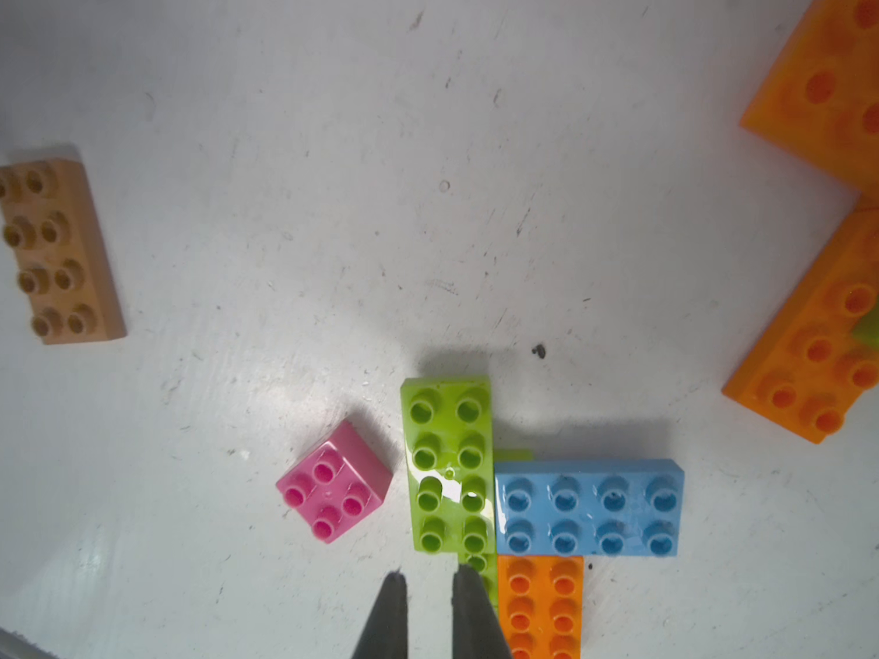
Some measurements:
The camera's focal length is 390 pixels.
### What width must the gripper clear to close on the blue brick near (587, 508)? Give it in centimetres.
3.3 cm

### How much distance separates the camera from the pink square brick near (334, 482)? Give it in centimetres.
14.9 cm

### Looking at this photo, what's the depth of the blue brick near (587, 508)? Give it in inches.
5.5 in

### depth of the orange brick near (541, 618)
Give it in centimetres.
15.9 cm

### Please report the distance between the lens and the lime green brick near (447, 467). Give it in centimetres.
14.4 cm

